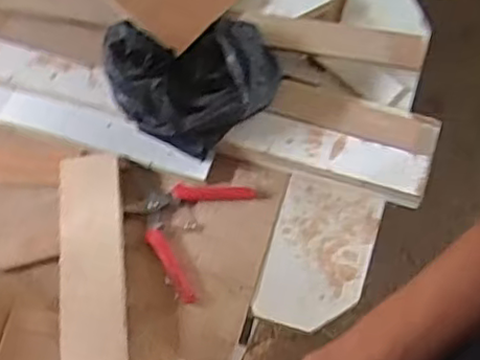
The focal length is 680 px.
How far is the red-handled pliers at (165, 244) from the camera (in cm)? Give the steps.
Edge pixels: (251, 186), (180, 300)
Actual span across the line of sight: about 15.9 cm
Span in the image = sqrt((251 - 180)^2 + (300 - 186)^2) = 134 px
Depth = focal length * actual span / span in the image = 680 * 15.9 / 134 = 80.7 cm
